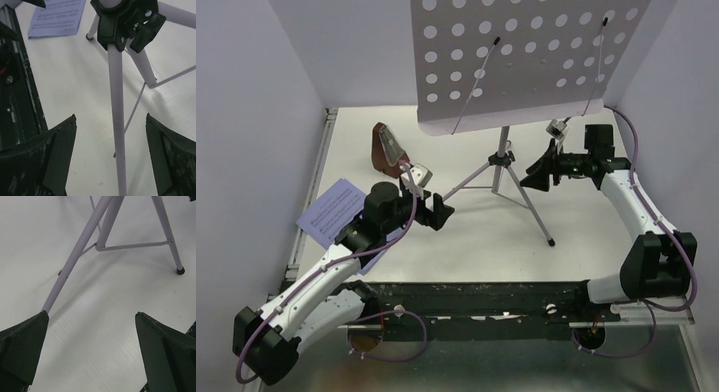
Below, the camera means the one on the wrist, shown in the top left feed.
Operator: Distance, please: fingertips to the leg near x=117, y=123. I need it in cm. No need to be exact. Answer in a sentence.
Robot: I'd put it at 3 cm.
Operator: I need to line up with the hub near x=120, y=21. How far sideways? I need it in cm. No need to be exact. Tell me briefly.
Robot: 1 cm right or so.
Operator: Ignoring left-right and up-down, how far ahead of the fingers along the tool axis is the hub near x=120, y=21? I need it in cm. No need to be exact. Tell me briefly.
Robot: 5 cm in the pointing direction.
